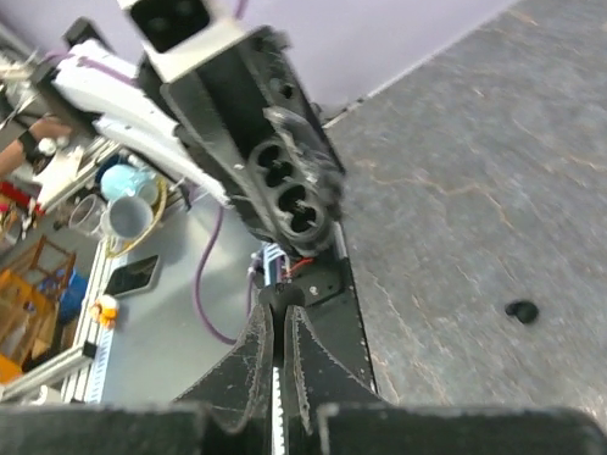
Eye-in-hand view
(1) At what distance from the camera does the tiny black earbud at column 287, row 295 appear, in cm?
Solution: The camera is 15.1cm from the tiny black earbud at column 287, row 295.
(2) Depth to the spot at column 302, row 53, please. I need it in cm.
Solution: 78.9cm, roughly.
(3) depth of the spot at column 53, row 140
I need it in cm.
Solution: I'd say 136.8cm.
